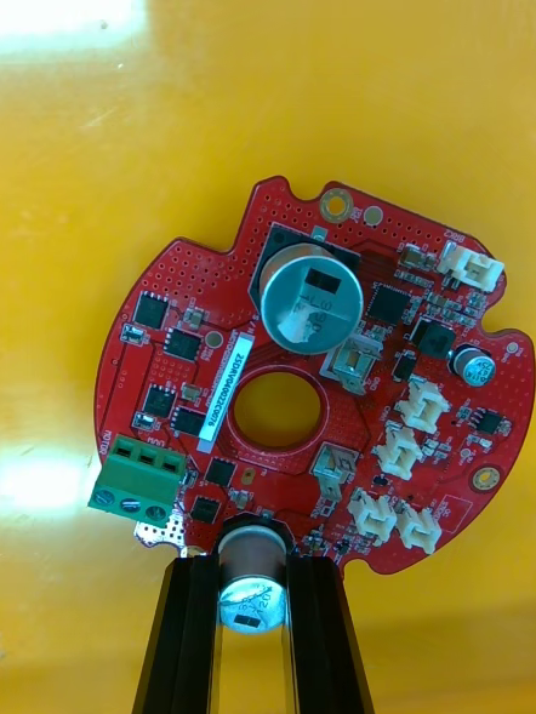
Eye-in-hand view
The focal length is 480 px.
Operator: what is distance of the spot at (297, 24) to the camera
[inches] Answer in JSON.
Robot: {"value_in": 3.1}
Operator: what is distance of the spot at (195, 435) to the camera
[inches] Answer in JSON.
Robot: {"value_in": 4.1}
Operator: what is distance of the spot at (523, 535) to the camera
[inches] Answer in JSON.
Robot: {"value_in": 5.5}
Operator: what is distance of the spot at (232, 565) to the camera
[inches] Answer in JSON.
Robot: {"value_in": 4.0}
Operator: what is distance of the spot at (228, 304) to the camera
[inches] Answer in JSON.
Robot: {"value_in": 3.7}
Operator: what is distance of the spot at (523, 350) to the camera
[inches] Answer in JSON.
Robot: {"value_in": 3.9}
